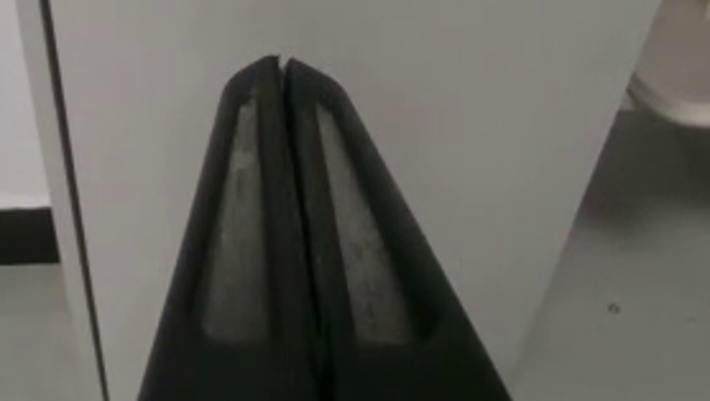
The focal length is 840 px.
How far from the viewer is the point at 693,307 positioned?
747mm

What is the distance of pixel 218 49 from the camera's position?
35.9cm

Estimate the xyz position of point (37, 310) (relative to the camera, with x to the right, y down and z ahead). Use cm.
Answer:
(-32.8, 11.4, 83.4)

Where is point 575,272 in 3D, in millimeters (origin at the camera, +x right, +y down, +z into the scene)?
(179, 58, 752)

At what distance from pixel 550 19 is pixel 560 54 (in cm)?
2.2

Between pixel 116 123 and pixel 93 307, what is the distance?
13.4 cm

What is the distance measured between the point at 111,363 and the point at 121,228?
0.12 m

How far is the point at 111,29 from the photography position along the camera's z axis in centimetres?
34.0

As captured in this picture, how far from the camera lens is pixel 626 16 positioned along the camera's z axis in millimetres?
391

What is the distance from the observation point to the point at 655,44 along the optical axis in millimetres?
556

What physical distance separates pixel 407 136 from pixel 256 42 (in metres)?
0.10

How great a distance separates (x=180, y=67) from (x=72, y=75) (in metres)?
0.05

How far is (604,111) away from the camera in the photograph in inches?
16.90

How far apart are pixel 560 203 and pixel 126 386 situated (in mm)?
277

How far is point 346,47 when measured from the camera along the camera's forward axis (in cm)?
37.2

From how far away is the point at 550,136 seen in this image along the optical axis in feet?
1.43

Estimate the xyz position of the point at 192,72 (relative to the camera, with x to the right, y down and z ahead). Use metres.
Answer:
(-0.073, -0.057, 0.365)

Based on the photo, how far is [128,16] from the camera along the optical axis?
338mm
